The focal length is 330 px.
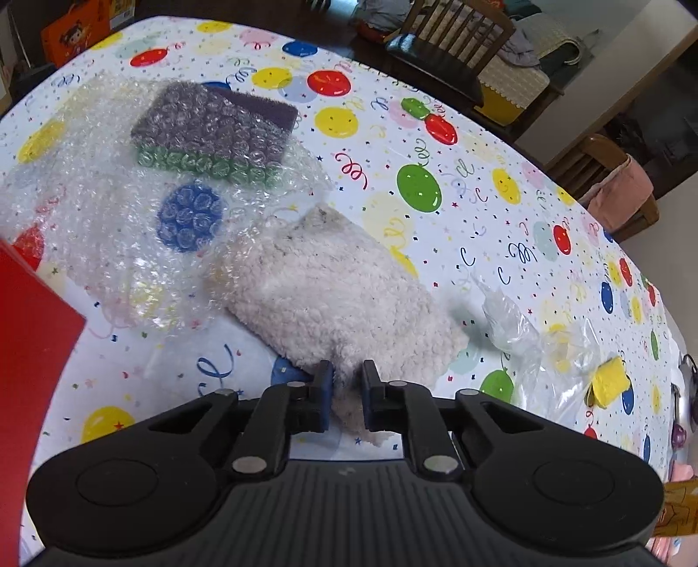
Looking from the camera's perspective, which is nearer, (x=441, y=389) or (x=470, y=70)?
(x=441, y=389)

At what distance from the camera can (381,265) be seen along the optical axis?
184mm

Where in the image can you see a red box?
(31,340)

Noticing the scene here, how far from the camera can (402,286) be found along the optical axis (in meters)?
0.183

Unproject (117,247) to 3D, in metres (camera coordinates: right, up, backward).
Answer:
(-0.139, 0.027, -0.164)

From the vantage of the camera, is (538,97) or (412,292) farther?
(538,97)

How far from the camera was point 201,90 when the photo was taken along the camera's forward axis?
0.187 meters

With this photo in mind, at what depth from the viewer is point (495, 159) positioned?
32.4 centimetres

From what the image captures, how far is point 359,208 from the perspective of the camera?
0.232 metres

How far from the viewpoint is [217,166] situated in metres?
0.186

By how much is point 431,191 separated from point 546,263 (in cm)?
14.7

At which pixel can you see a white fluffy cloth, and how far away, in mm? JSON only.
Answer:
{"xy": [332, 297], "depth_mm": 169}

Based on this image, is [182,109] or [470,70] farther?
[470,70]

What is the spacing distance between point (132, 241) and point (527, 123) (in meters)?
1.936

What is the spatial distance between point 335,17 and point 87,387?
2.686 meters

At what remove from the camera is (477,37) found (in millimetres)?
1058

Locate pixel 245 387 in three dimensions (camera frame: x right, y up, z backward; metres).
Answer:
(-0.053, -0.052, -0.165)

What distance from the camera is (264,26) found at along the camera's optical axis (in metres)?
1.509

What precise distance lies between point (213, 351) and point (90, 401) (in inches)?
3.17
